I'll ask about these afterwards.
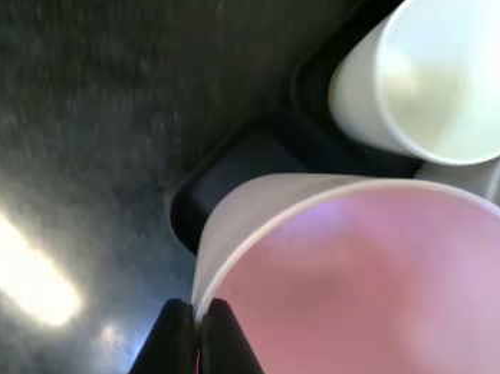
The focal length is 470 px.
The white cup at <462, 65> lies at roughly 234 mm from the camera.
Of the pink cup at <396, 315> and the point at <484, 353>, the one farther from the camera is the pink cup at <396, 315>.
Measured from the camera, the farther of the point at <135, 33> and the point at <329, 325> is the point at <135, 33>.
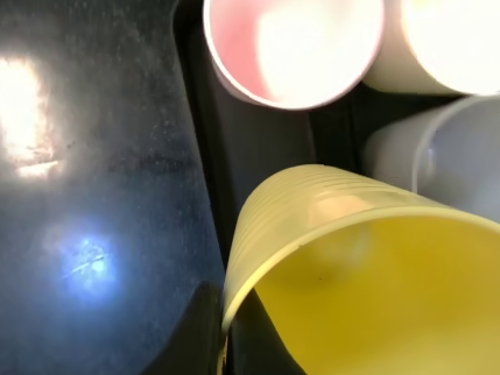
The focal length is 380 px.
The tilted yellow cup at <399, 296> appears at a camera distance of 145 mm.
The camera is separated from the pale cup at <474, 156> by 231 mm.
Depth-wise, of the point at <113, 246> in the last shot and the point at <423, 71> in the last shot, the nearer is the point at <423, 71> in the last shot.
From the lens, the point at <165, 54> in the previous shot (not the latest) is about 268 mm away.
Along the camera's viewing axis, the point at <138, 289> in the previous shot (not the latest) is 268 mm out.
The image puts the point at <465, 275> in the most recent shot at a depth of 122 mm.
